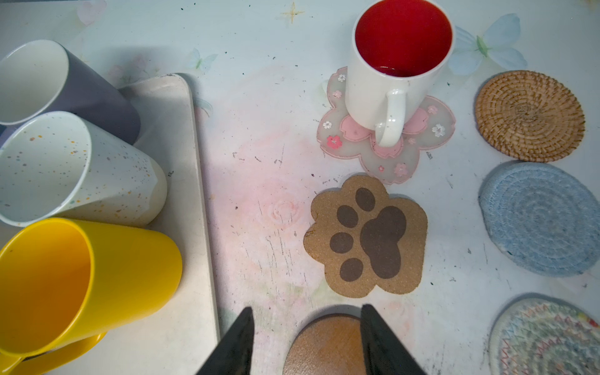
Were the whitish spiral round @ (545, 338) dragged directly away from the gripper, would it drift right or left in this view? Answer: right
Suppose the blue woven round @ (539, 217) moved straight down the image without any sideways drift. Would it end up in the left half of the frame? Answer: no
